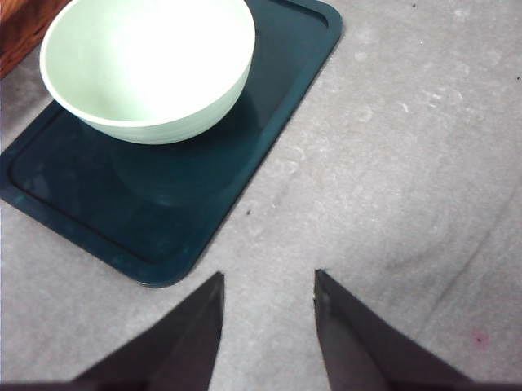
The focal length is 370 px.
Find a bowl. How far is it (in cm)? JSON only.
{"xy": [151, 71], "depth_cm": 28.5}
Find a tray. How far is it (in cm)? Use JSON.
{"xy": [143, 207], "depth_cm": 24.9}
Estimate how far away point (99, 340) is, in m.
0.219
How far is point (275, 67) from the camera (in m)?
0.296
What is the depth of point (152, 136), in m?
0.220
